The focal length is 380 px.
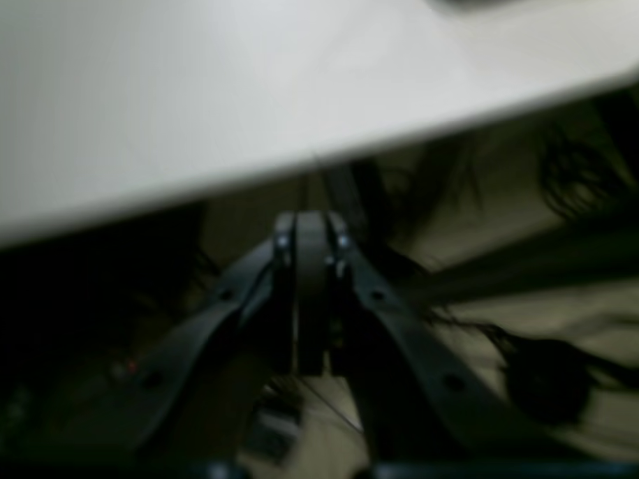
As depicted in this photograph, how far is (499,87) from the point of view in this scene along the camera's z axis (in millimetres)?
211

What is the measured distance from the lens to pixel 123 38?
0.597 feet

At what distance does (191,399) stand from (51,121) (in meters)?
0.165

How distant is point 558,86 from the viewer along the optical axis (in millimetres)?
218

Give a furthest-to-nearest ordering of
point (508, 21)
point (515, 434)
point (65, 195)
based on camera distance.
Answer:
point (508, 21), point (65, 195), point (515, 434)

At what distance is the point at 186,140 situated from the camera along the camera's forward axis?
6.80 inches

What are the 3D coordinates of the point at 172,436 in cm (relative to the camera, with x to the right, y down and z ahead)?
(-2.2, 3.0, 5.6)

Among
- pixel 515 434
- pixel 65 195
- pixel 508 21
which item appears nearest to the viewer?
pixel 515 434

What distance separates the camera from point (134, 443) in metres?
0.050

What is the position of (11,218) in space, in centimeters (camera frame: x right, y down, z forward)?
(-12.9, -0.9, 15.3)

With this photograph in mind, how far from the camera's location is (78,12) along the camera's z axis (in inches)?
7.14

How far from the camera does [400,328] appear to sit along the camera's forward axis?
0.074 m

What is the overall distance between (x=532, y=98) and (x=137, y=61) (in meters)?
0.208

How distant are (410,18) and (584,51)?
106 mm

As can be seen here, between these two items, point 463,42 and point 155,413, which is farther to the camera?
point 463,42

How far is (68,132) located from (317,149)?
113 millimetres

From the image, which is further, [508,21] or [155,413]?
[508,21]

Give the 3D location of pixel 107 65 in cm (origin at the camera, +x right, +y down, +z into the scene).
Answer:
(-10.1, -8.3, 17.7)

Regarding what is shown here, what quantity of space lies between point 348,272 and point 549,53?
0.212m

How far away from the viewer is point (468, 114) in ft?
0.671

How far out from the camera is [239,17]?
193 mm

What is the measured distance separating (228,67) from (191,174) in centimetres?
5.9
